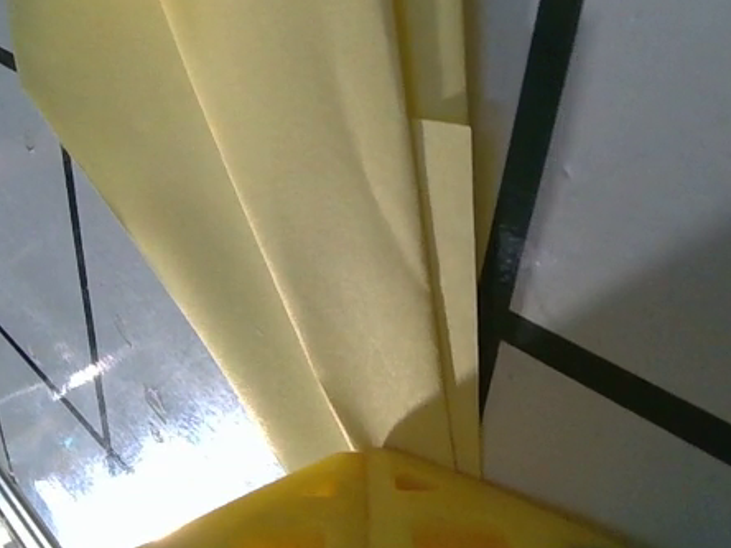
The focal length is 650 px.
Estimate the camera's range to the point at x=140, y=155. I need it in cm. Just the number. 10.8
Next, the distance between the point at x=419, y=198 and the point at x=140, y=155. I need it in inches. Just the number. 2.3
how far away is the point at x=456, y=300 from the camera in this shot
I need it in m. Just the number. 0.072
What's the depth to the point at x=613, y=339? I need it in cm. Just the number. 6.2
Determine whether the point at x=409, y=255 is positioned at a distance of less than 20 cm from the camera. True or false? True
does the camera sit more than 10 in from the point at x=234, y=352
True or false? False
